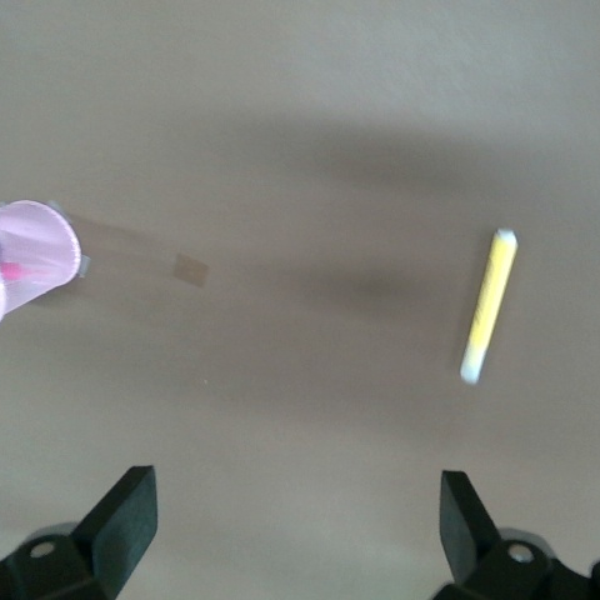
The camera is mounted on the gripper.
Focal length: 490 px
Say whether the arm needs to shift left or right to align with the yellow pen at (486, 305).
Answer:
right
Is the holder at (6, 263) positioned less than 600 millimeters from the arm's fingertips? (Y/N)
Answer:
Y
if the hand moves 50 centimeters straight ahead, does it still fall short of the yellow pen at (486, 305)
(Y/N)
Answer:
N
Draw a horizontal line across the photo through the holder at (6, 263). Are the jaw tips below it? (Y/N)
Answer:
Y
